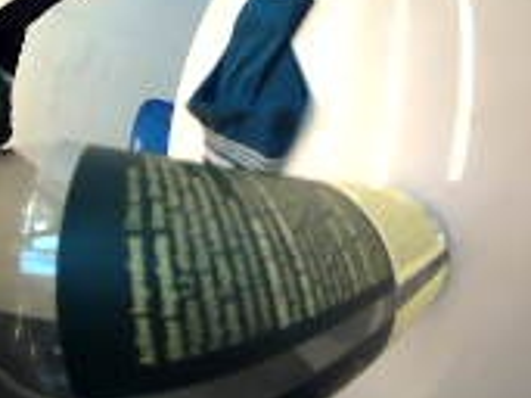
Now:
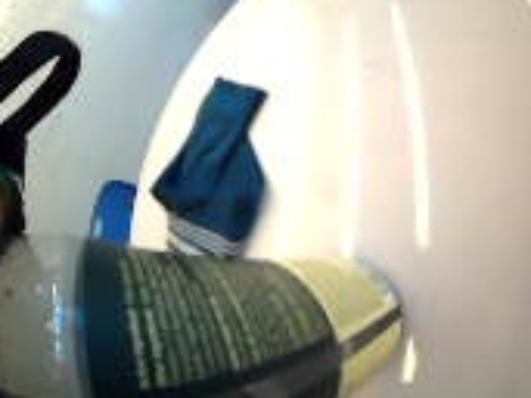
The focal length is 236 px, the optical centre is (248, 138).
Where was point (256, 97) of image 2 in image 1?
[302, 3]
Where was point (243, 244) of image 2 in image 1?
[282, 162]
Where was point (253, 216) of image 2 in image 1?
[293, 132]
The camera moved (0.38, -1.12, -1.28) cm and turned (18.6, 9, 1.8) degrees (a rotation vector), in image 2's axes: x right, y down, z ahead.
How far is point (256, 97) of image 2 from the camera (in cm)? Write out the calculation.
In image 1: (302, 3)
Lens distortion: too large to triangulate
Depth by eye ≈ 24.3 cm
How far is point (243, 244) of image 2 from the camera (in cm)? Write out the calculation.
In image 1: (282, 162)
Lens distortion: small
Corrected for the turn = (282, 162) rotated by (-18.6, -9, -1.8) degrees = (248, 244)
Disparity in x = 248 - 243 = 5 px, too small to triangulate
Depth by eye ≈ 19.8 cm
